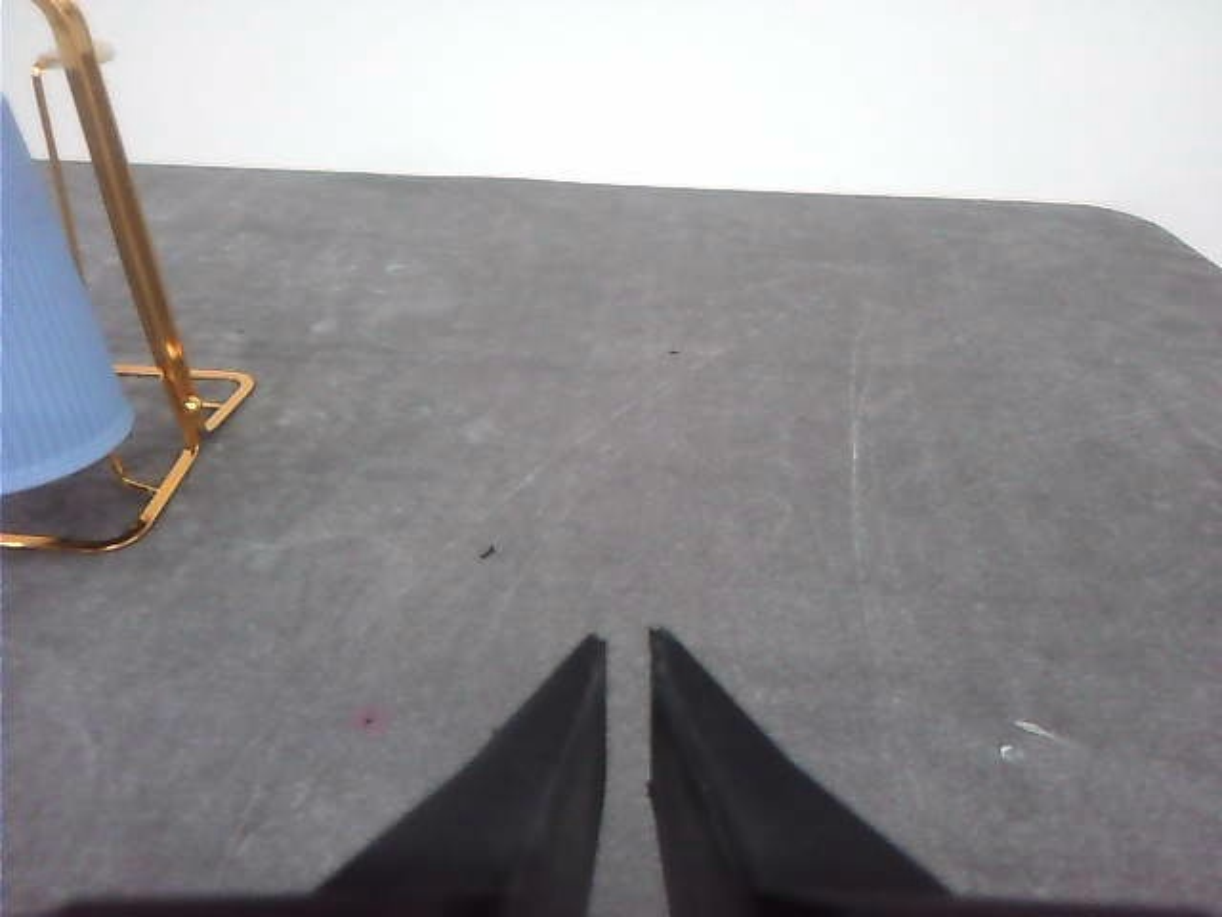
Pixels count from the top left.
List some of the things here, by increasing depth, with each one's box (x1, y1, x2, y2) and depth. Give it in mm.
1. gold metal stand: [0, 0, 254, 552]; 271 mm
2. blue ribbed cup: [0, 99, 134, 493]; 273 mm

